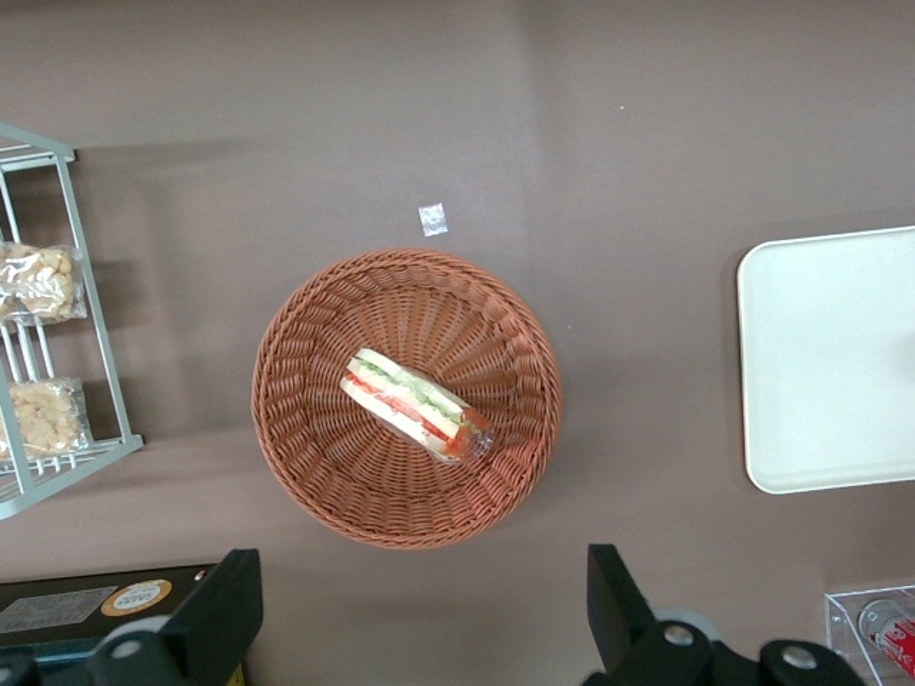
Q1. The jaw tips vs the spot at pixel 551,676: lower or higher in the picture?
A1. higher

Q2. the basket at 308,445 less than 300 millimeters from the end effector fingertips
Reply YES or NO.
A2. NO

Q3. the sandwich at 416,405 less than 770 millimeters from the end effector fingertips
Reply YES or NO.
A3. YES

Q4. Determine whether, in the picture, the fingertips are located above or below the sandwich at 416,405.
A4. below

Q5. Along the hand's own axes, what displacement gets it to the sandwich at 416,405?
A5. left 26 millimeters, down 48 millimeters, forward 320 millimeters

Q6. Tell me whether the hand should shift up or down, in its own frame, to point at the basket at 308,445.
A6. down

